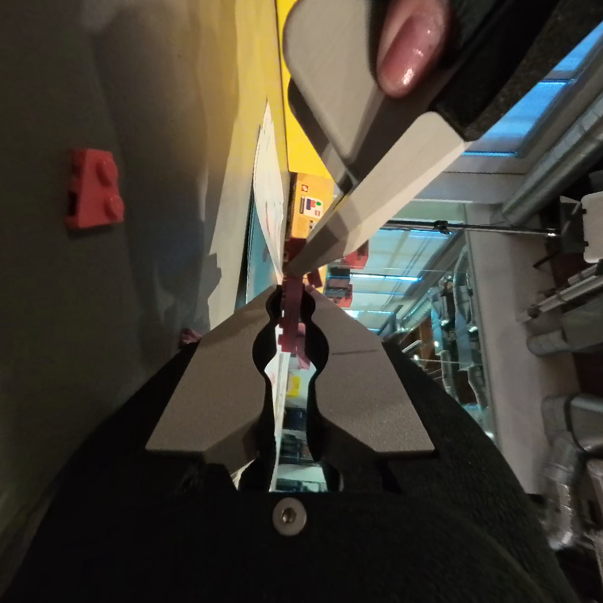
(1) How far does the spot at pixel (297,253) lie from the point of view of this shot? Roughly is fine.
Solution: About 0.1 m.
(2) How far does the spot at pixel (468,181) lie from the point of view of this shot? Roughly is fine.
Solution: About 3.5 m.
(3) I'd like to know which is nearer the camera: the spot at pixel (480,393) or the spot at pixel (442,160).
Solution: The spot at pixel (442,160).
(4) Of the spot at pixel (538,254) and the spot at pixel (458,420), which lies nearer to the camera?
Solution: The spot at pixel (458,420).
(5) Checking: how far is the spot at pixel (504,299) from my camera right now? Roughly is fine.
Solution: About 3.1 m.
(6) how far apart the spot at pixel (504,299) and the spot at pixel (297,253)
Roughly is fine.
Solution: About 3.6 m.
